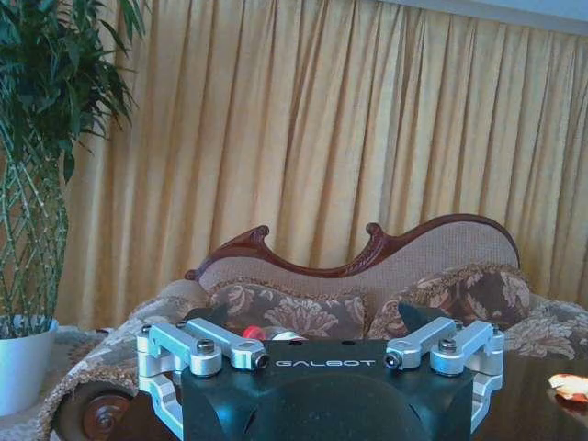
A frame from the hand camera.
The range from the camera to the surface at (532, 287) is 245.1 centimeters.
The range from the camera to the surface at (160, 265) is 227.7 centimeters.
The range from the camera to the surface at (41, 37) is 140.9 centimeters.
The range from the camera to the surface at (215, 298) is 148.9 centimeters.
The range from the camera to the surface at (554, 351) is 124.1 centimeters.
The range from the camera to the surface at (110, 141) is 218.1 centimeters.
